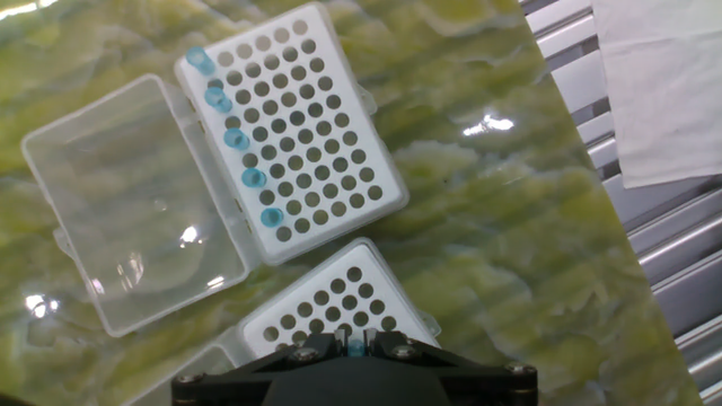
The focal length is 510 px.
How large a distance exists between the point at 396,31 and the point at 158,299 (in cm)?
22.4

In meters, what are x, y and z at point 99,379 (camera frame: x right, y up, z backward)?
(-0.160, -0.109, -0.310)

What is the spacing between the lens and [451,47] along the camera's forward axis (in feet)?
1.079

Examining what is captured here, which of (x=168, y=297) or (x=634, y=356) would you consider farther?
(x=634, y=356)

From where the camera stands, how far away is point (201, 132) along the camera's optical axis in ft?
0.951

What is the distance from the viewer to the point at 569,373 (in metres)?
0.331

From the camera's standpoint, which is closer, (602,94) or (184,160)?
(184,160)

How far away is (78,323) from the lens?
31.0 centimetres

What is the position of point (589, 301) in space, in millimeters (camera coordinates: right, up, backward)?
(146, -67, -332)

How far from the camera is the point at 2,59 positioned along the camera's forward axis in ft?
1.020

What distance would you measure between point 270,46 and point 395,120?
9.6 centimetres

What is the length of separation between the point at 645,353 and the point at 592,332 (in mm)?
39

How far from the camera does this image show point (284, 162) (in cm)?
26.6

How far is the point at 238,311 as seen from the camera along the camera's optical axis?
316 mm

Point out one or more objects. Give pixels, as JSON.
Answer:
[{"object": "clear lid", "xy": [129, 203]}]

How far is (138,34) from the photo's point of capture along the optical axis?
0.316 meters

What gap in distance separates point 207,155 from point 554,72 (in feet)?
0.739
